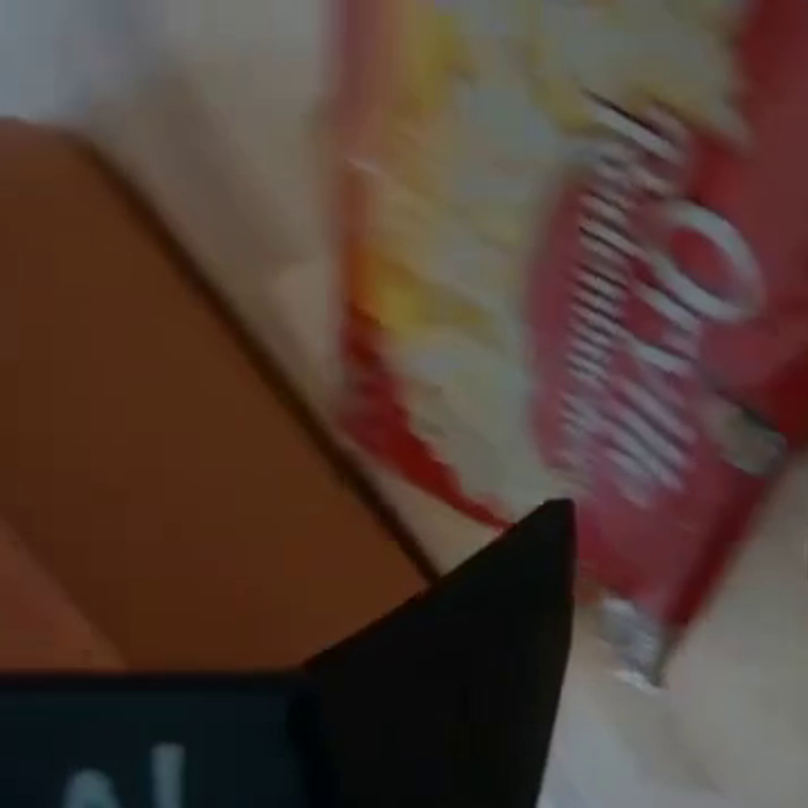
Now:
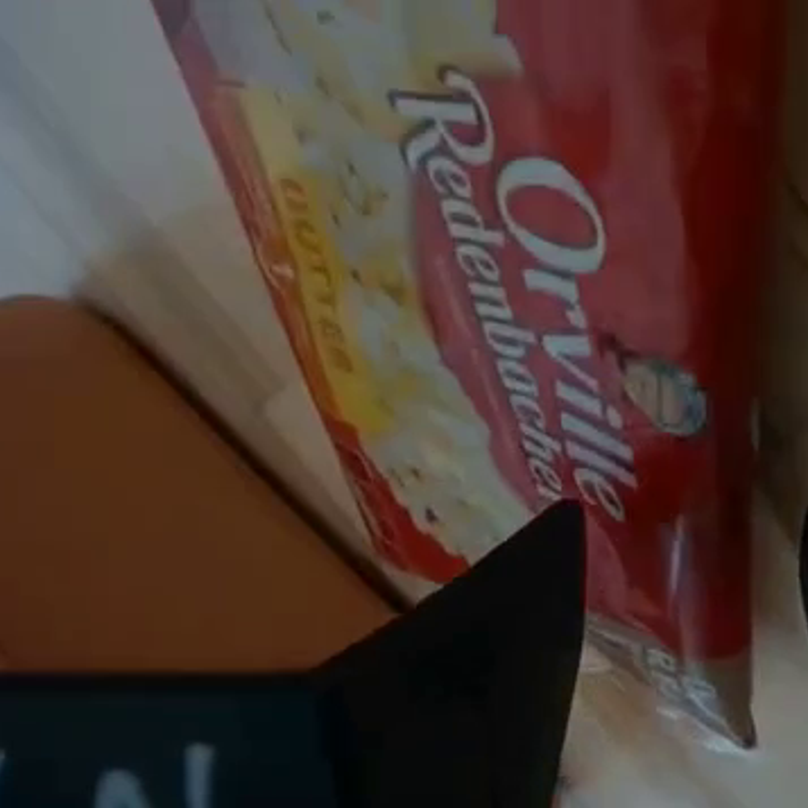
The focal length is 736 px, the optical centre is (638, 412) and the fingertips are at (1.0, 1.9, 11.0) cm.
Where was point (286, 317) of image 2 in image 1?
[348, 209]
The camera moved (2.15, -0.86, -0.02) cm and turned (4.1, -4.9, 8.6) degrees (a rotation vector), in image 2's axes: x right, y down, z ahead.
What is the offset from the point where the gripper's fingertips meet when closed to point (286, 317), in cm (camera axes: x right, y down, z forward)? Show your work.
In image 1: (348, 209)
Lens distortion: small
Corrected for the turn = (348, 209) rotated by (-4.1, 4.9, -8.6) degrees = (400, 308)
Parallax in x = 400 - 286 = 114 px
Pixels from centre = 400 - 638 = -238 px
Depth = (focal length * move right - pixels from centre * move ahead) / parallax = (736 * 2.15 - (-238) * (-0.02)) / 114 = (1582.4 - 4.76) / 114 = 1577.64 / 114 = 13.8 cm
Right of the camera = (x - centre x) * depth / focal length = (286 - 638) * 13.8 / 736 = -6.6 cm
Down from the camera = (y - centre y) * depth / focal length = (317 - 412) * 13.8 / 736 = -1.8 cm
Offset = (right, down, depth) - fingertips = (-6.6, -1.8, 13.8) - (1.0, 1.9, 11.0) = (-7.6, -3.7, 2.8) cm
Between the fingers? no
